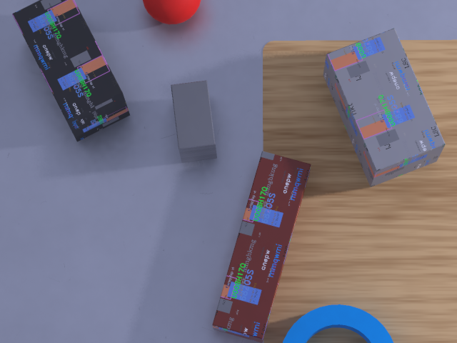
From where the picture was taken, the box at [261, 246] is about 4.7 feet away.
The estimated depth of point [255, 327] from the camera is 4.6 feet.
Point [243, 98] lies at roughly 4.9 feet from the camera.
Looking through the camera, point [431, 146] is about 4.6 feet away.
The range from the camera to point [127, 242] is 4.8 feet.
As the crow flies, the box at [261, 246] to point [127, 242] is 0.5 feet.
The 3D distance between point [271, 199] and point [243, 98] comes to 0.4 feet.
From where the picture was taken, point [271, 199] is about 4.7 feet away.
